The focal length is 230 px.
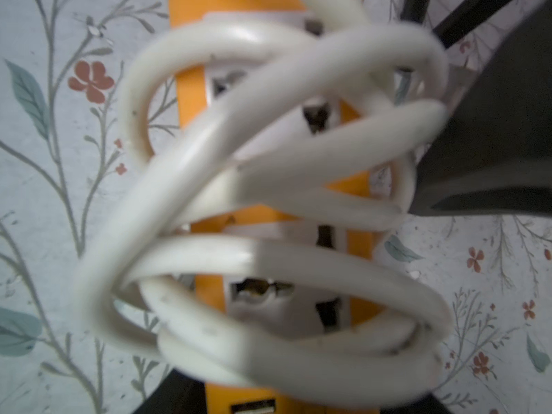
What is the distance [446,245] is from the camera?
132mm

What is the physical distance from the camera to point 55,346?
97 mm

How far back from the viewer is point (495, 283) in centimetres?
13.9

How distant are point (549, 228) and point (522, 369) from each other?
9.0 cm

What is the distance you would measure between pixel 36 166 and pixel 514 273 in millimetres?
261

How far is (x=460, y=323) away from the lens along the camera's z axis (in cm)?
13.3

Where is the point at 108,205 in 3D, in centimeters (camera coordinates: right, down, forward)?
(-6.9, -0.1, 10.1)

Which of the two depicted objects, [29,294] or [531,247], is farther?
[531,247]

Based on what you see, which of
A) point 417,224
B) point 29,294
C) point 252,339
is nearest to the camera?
point 252,339

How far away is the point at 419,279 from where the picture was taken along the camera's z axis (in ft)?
0.421

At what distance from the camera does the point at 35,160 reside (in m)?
0.098

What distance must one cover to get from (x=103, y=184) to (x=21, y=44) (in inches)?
2.32

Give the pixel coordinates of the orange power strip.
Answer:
(193,107)

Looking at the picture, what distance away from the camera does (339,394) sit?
0.164 ft

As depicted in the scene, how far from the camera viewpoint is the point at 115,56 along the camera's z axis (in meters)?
0.104

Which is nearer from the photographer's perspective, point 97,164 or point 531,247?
point 97,164

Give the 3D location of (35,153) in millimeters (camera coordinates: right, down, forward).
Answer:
(-94, -20, 98)

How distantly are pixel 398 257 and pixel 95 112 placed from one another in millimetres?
160
